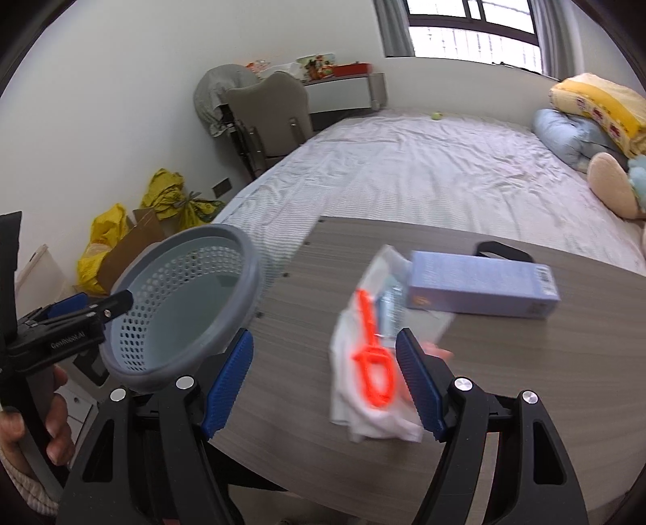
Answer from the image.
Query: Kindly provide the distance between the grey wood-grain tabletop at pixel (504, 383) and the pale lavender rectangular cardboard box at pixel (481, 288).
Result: 8.3 centimetres
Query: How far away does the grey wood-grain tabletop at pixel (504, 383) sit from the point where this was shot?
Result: 14.6 centimetres
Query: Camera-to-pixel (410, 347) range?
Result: 9.6 centimetres
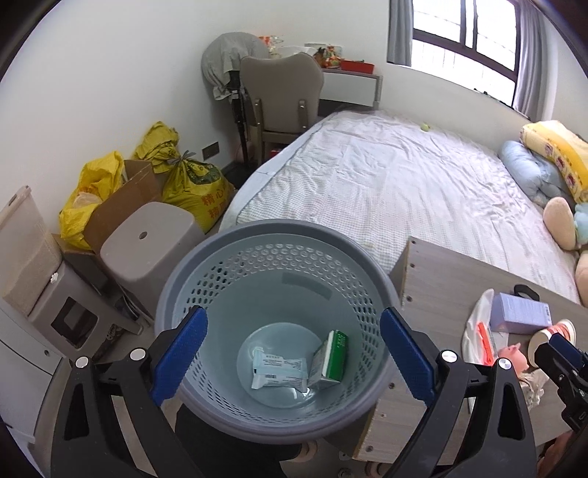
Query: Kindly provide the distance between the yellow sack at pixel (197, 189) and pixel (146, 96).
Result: 61.3 centimetres
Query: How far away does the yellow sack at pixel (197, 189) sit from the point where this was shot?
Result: 109.4 centimetres
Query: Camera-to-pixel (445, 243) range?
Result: 44.1 centimetres
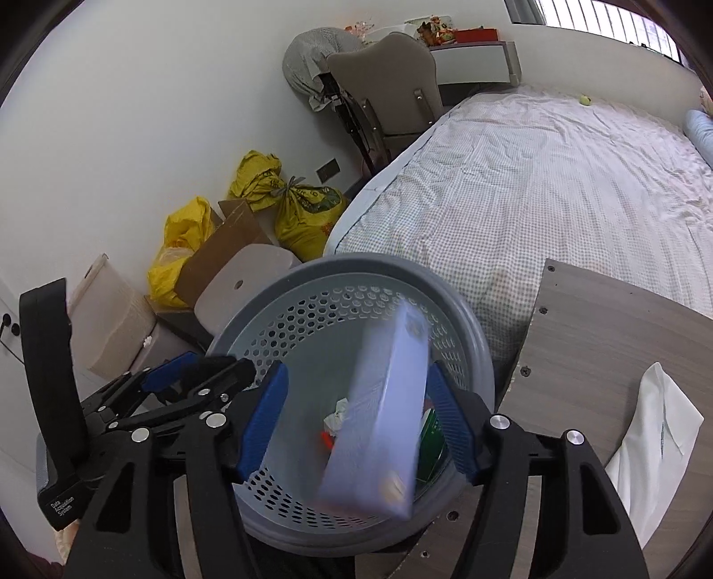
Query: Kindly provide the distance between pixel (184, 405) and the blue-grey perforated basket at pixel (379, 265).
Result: 19.6 centimetres
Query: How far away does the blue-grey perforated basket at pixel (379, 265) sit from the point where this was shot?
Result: 25.1 centimetres
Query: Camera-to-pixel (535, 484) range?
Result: 11.9 centimetres
